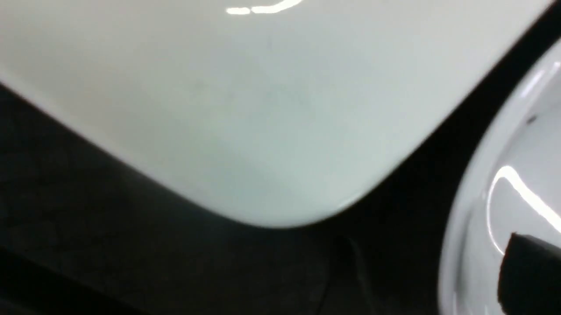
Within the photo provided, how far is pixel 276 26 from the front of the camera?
0.11 metres

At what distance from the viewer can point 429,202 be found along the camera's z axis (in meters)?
0.14

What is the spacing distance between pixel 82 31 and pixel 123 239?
61mm

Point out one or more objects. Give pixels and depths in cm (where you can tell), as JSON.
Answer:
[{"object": "tray", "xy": [88, 218], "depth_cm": 11.7}, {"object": "plate", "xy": [246, 109]}, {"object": "dish", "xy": [517, 144], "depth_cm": 14.5}]

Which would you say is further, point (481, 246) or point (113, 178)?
point (481, 246)

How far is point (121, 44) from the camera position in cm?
10.4

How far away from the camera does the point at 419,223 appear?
0.483 feet

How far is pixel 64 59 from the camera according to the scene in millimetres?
102

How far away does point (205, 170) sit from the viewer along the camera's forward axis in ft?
0.36

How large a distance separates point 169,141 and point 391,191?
7.7cm

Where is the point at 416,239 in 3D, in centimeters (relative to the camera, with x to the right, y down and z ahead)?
(4.8, 2.8, 15.0)

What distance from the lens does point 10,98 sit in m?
0.10

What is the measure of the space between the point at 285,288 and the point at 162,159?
0.07 m

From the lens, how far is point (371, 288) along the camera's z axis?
0.15 meters

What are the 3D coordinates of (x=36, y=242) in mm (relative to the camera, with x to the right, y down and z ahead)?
(-73, 22, 115)

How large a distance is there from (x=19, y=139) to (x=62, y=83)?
2.0 centimetres

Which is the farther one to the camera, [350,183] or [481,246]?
[481,246]

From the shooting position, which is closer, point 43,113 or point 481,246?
point 43,113
